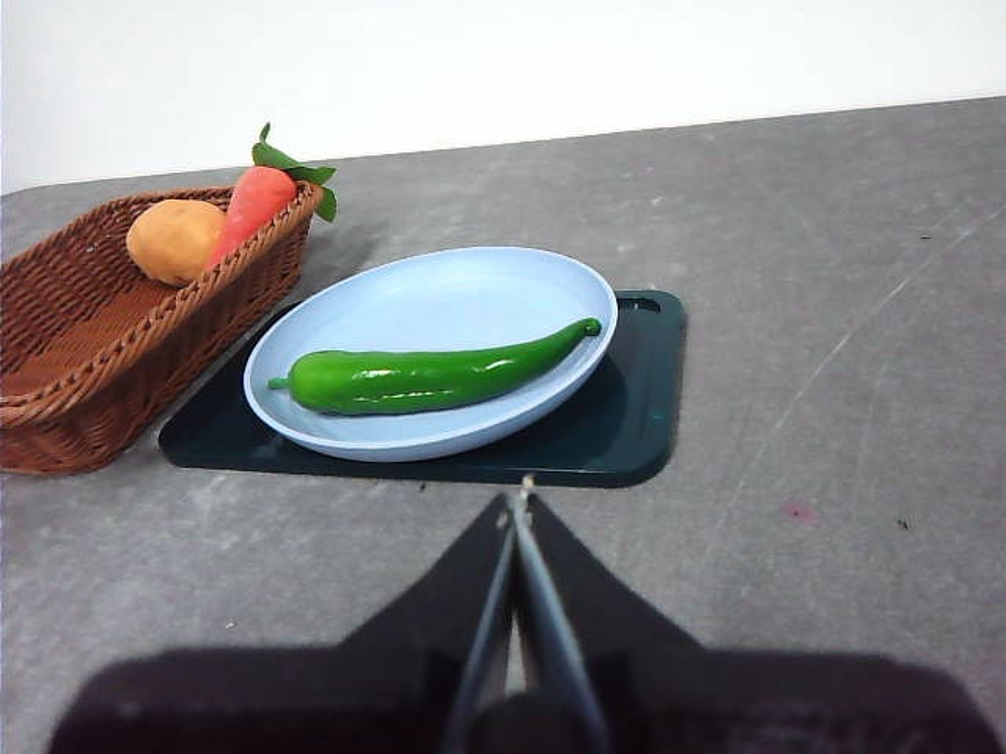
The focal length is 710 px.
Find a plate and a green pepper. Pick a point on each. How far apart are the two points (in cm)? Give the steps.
Plate: at (477, 297), depth ≈ 43.6 cm
Green pepper: at (354, 384), depth ≈ 34.2 cm
Offset across the image ≈ 7.5 cm
Depth offset = 43.6 − 34.2 = 9.4 cm
Straight-line distance = √(offset across the image² + depth offset²) = √(7.5² + 9.4²) = 12.0 cm
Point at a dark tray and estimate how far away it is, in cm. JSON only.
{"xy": [609, 439], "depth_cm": 32.1}
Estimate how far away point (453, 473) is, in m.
0.323
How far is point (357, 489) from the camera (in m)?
0.328
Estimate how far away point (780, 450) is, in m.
0.304
